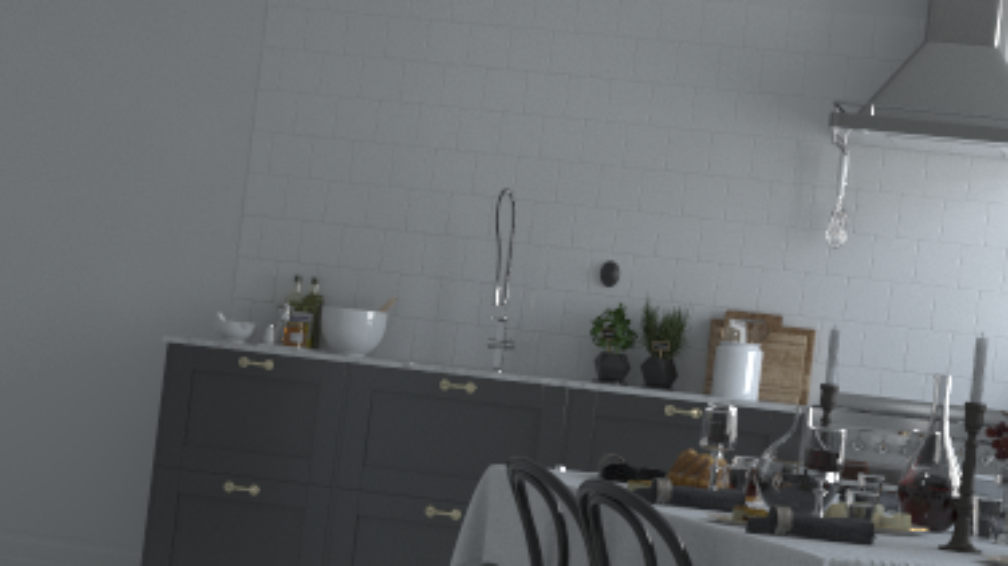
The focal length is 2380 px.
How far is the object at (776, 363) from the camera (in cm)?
903.1
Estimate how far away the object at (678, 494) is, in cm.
520.4
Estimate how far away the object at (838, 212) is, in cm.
891.8
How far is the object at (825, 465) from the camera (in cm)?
489.2
